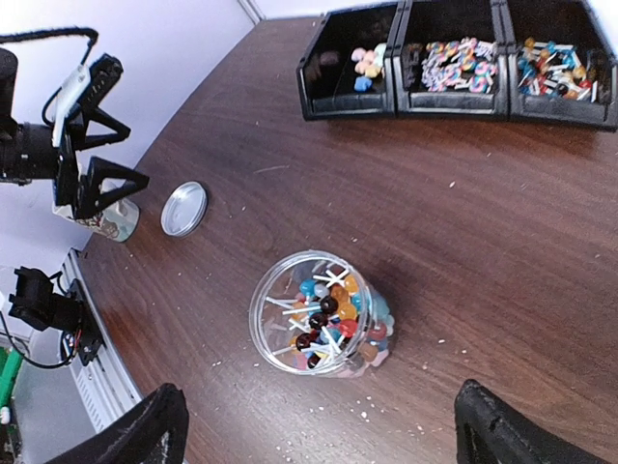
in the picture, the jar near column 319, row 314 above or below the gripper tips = above
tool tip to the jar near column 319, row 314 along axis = 12.8 cm
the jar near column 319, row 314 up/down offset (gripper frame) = down: 6.4 cm
